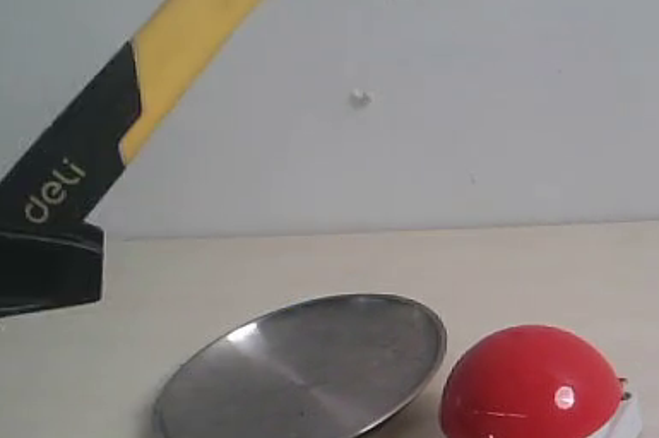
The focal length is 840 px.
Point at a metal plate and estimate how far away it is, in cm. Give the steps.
Pixel: (300, 380)
Opposite edges: (157, 429), (444, 333)
Size in pixels = √((444 - 157)² + (429 - 333)²) = 303 px
Physical size ≈ 19.9 cm
Distance = focal length × physical size / size in pixels = 840 × 19.9 / 303 = 55.2 cm
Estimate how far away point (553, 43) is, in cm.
64.7
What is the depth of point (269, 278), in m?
0.77
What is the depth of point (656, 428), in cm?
45.9
